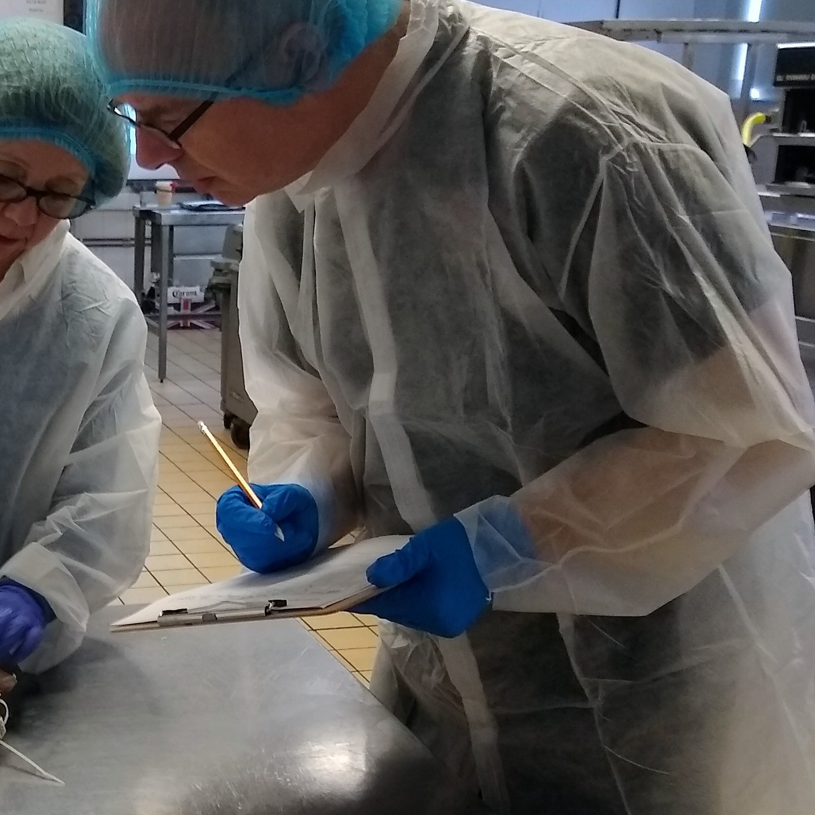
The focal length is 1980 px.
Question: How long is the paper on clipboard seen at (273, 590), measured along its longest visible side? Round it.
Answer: It comes to about 11 inches.

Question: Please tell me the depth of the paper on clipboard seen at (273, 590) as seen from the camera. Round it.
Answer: 70 inches or so.

